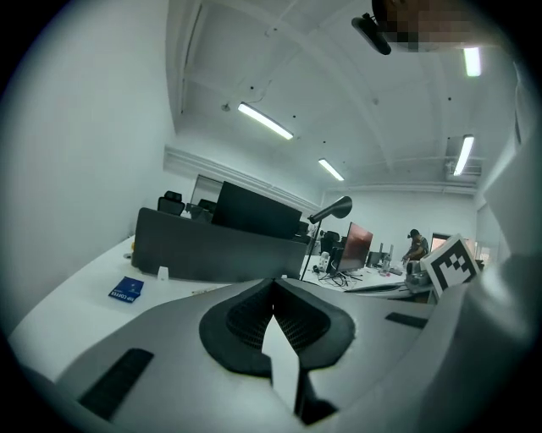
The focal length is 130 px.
the spot at (x=266, y=155)-the spot at (x=230, y=138) closer to camera ... spot at (x=230, y=138)
shallower of the spot at (x=249, y=151) and the spot at (x=375, y=252) ... spot at (x=375, y=252)
far object the spot at (x=375, y=249) vs the spot at (x=380, y=282) ... spot at (x=375, y=249)
